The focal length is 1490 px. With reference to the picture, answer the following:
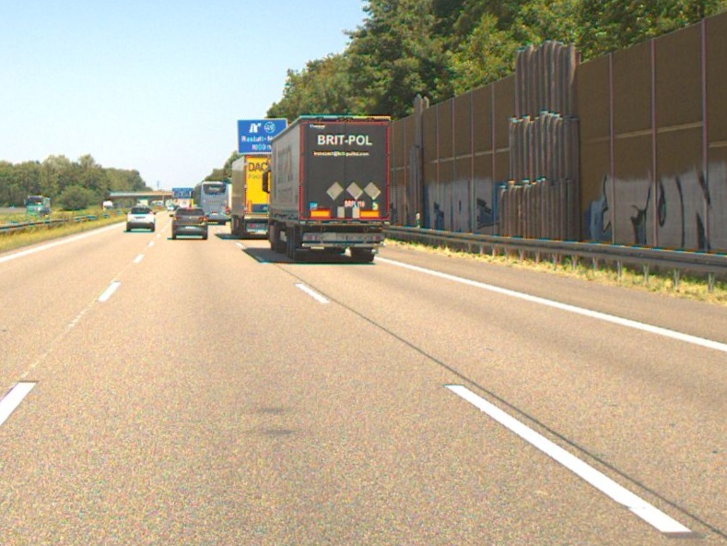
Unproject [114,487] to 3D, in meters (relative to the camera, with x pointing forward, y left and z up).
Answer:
(8.19, 1.38, -1.13)

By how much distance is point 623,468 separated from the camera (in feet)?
30.0

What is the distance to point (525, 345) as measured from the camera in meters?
17.5

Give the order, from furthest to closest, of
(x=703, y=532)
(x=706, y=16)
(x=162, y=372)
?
1. (x=706, y=16)
2. (x=162, y=372)
3. (x=703, y=532)

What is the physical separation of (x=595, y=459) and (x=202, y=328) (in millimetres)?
10315

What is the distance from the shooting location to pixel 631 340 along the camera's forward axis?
59.5 ft

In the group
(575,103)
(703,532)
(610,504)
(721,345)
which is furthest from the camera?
(575,103)

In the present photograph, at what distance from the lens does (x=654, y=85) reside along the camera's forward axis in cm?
4179

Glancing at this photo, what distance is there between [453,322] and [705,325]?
334 centimetres

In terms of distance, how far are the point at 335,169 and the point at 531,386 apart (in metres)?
27.9

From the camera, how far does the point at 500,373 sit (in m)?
14.5

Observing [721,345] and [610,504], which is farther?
[721,345]

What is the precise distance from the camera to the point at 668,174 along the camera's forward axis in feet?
134

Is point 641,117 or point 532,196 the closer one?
point 641,117

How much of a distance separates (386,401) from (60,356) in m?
4.74

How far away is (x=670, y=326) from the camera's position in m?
20.4

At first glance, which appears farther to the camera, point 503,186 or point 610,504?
point 503,186

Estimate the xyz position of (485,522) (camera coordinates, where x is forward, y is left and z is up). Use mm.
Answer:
(7583, -600, -1181)

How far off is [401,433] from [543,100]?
135 ft

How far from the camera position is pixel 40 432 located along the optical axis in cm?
1019

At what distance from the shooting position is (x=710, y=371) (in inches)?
584

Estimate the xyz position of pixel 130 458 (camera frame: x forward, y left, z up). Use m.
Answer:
(9.13, 1.43, -1.09)

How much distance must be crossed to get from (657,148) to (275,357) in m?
27.9
